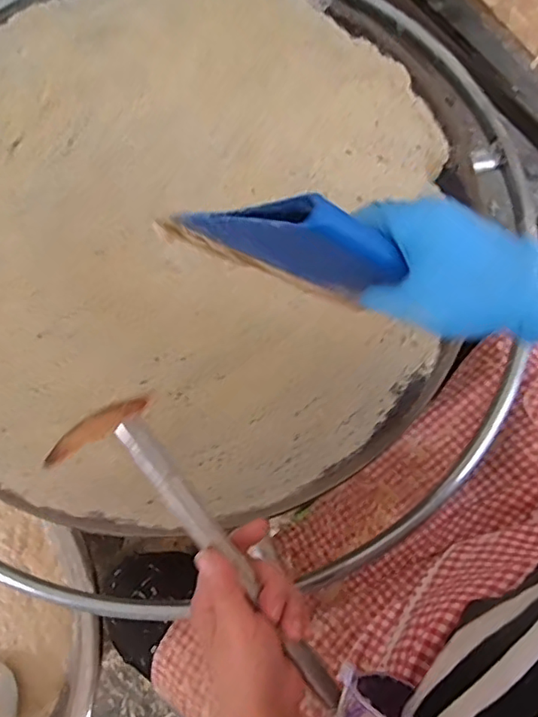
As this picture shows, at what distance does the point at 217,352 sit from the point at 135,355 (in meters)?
0.074

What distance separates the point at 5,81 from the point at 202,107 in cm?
19.6

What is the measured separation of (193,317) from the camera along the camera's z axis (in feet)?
1.791

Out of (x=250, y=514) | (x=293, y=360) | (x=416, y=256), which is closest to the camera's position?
(x=416, y=256)

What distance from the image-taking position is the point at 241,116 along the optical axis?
0.617 metres

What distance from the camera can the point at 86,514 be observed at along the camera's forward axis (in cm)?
47.3

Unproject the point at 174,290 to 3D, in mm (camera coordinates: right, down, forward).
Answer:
(-87, -58, 556)

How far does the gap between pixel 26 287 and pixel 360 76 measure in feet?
1.281

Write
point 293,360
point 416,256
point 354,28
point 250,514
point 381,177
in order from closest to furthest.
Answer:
point 416,256 < point 250,514 < point 293,360 < point 381,177 < point 354,28

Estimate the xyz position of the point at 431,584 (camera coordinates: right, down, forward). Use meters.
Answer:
(0.138, 0.192, 0.463)

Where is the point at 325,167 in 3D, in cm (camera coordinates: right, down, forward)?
(5.4, -17.5, 59.9)

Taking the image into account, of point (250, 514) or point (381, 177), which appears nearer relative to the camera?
point (250, 514)

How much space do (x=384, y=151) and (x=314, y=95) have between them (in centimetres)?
9.4

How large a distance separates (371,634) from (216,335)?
30.2cm

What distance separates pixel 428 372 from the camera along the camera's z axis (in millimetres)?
524

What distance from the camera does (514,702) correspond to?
24.6 centimetres

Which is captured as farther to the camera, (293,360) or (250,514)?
(293,360)

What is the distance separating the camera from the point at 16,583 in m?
0.496

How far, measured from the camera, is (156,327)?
21.30 inches

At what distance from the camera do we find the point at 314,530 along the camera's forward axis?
61.1cm

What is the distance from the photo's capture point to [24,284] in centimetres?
55.7

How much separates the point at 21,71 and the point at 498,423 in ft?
1.955

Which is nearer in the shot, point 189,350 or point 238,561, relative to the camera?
point 238,561
